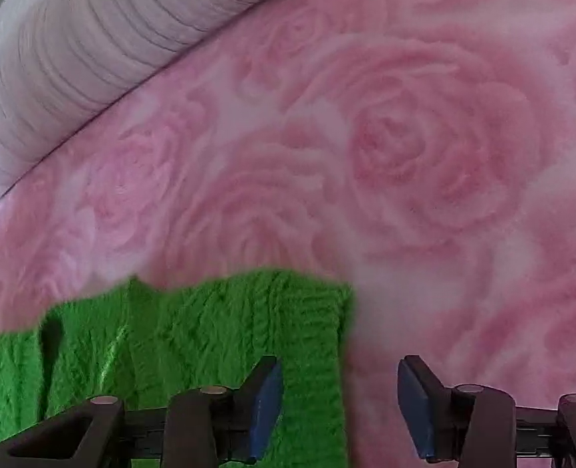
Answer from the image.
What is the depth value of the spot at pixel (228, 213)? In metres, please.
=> Approx. 0.267 m.
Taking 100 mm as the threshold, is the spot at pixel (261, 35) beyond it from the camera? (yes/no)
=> Yes.
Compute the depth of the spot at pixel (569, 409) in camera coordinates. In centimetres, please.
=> Approx. 7.8 cm.
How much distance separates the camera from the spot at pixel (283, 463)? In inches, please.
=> Approx. 6.7 in.
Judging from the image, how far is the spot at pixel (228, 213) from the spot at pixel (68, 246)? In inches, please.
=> Approx. 6.7 in.
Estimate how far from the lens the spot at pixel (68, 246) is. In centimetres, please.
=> Approx. 36.1 cm.
